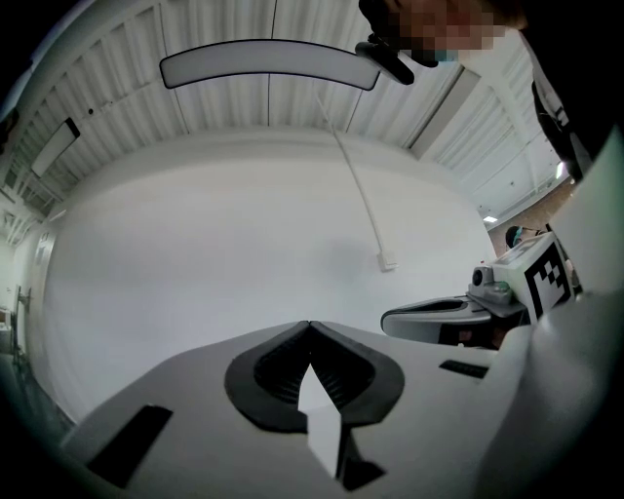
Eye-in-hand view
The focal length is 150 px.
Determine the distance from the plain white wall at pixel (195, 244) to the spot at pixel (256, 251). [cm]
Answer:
About 26.4 cm, straight-line.
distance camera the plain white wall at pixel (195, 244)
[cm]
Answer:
Its depth is about 51.0 cm.
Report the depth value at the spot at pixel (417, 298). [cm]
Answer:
55.3 cm, roughly.
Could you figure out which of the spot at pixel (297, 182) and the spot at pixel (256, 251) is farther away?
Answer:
The more distant is the spot at pixel (297, 182).
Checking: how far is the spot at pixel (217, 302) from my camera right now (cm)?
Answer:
That's 45.2 cm.
